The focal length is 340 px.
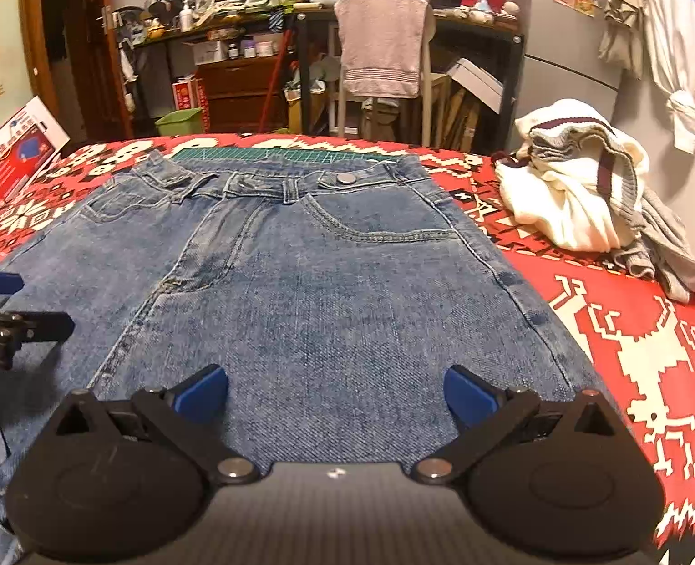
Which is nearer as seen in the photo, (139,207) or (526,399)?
(526,399)

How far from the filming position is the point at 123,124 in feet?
5.310

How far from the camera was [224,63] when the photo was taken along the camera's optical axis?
1425 mm

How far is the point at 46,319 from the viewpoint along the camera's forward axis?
0.139 meters

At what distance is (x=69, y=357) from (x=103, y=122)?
9.163ft

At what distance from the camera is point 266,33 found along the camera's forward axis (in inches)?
53.06

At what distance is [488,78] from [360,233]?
144.0cm

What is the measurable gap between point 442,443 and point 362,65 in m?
1.153

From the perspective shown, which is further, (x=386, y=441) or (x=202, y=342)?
(x=202, y=342)

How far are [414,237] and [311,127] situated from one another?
153.2 centimetres

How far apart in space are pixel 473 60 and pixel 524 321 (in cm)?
156.7

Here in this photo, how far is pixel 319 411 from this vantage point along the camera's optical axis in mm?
137

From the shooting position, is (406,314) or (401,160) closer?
(406,314)

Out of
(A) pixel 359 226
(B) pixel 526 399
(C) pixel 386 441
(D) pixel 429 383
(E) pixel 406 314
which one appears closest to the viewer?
(B) pixel 526 399

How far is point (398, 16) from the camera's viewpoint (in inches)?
31.61

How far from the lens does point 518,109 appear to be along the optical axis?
3.947 ft

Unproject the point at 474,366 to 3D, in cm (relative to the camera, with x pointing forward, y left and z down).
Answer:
(15.5, -6.3, 4.1)

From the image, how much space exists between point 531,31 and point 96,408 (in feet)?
5.265

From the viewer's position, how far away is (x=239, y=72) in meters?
1.450

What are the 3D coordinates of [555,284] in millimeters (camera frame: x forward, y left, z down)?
(215, -154, 1)

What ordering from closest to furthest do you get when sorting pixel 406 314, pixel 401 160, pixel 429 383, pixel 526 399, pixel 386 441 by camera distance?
1. pixel 526 399
2. pixel 386 441
3. pixel 429 383
4. pixel 406 314
5. pixel 401 160

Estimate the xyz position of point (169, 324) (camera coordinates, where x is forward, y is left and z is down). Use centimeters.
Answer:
(16.4, 9.6, 2.3)

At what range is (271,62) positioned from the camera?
138.8 cm
